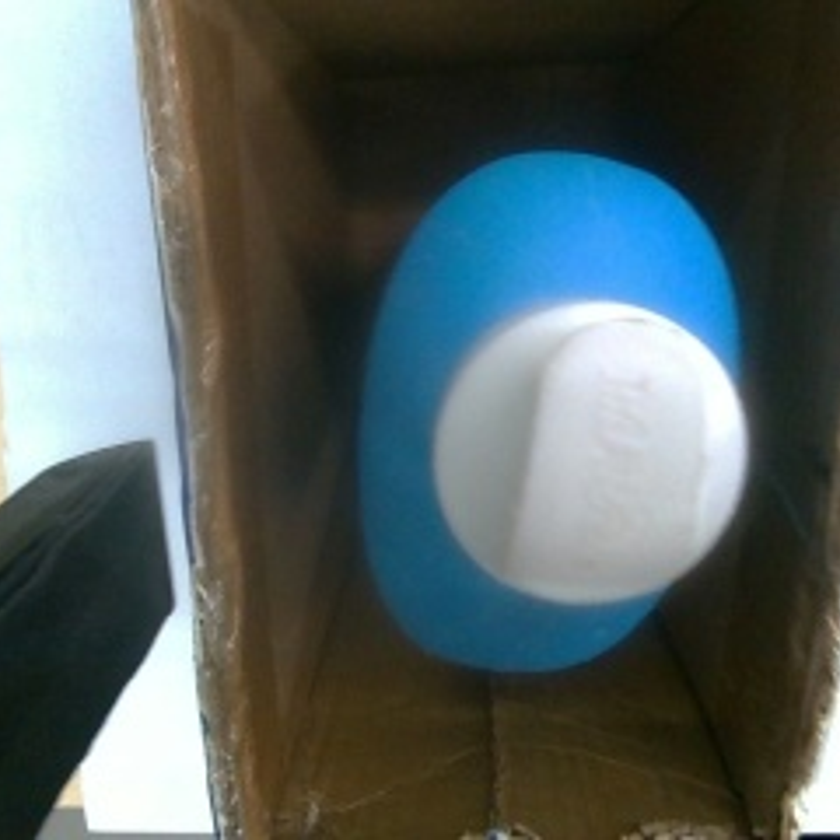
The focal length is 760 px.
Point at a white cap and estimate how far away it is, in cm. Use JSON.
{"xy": [589, 435], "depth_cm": 7.2}
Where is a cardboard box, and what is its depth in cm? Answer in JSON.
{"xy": [474, 761], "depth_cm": 15.0}
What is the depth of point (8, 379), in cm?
28.6
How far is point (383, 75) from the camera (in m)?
0.241
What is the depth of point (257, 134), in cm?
13.7
